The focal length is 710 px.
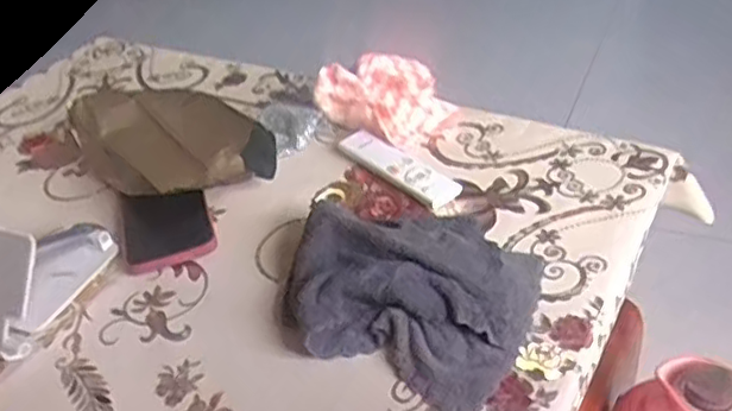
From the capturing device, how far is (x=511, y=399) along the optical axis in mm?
474

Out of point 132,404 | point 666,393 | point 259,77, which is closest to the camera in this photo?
point 132,404

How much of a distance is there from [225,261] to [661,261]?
3.182ft

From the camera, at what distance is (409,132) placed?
727mm

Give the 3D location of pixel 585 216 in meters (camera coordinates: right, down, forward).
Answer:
(0.189, 0.010, 0.612)

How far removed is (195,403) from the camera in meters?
0.498

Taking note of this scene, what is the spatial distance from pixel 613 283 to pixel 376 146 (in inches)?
10.43

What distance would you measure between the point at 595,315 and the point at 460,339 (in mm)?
107

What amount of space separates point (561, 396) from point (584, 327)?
6.3cm

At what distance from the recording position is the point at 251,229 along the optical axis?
2.113 ft

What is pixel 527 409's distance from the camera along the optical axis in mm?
467

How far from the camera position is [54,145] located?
801 millimetres

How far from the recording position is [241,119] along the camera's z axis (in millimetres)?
663

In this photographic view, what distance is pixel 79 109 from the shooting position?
718 mm

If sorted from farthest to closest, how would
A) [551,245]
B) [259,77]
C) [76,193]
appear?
[259,77] > [76,193] > [551,245]

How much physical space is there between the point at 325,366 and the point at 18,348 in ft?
0.784

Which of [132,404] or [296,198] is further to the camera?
[296,198]

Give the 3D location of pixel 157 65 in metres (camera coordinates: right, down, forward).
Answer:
(-0.271, -0.181, 0.922)

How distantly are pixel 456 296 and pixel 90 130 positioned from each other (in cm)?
42.1

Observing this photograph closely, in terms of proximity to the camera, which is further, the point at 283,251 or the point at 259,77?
the point at 259,77

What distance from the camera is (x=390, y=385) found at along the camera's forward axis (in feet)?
1.623

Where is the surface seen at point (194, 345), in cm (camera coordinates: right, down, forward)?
(-13.1, 10.6, 54.2)

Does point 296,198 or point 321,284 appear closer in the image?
point 321,284
